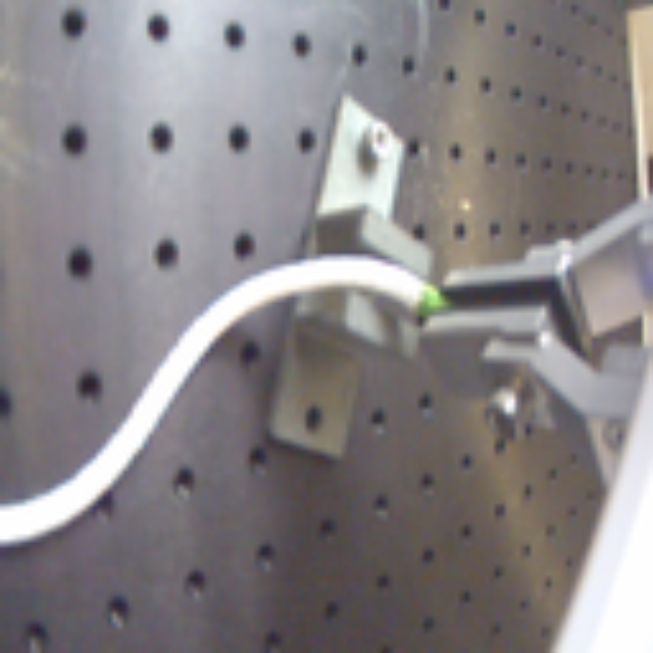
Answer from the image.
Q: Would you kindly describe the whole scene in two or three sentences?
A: A white cable curves in from the left across a dark metal surface covered in rows of holes, and its green-tipped end is at the jaws of a metal gripper on the right. Behind the cable, a grey bracket is fastened to the surface with a screw. The image is somewhat blurry, and a bright white shape fills the lower right corner.
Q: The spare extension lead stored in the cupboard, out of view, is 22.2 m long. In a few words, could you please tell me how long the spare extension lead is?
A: It's 22.2 m long.
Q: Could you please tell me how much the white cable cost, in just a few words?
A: I can't tell from the photo.
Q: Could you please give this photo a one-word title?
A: Workbench
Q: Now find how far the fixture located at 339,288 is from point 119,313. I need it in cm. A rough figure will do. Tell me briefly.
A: ~6cm
